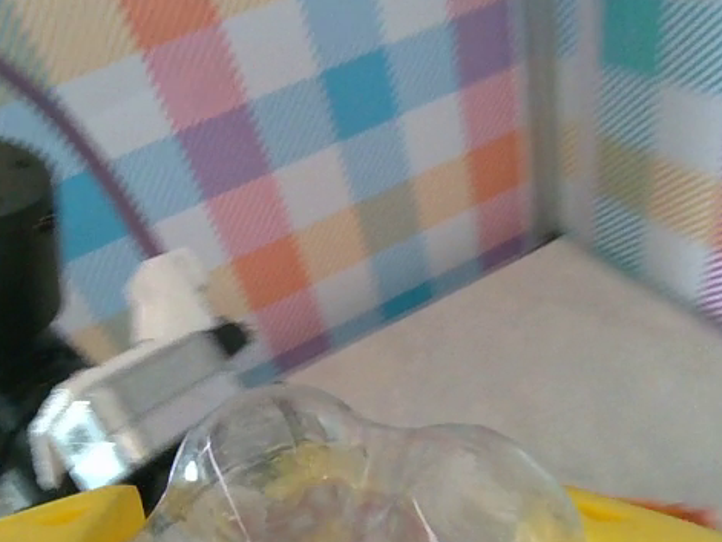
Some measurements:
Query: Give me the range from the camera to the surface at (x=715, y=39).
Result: 59.1 cm
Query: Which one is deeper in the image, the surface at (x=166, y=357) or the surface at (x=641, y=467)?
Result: the surface at (x=641, y=467)
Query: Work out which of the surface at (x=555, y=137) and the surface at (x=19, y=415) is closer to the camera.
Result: the surface at (x=19, y=415)
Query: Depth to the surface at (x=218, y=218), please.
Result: 70.7 cm
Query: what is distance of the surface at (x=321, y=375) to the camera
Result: 77.9 cm
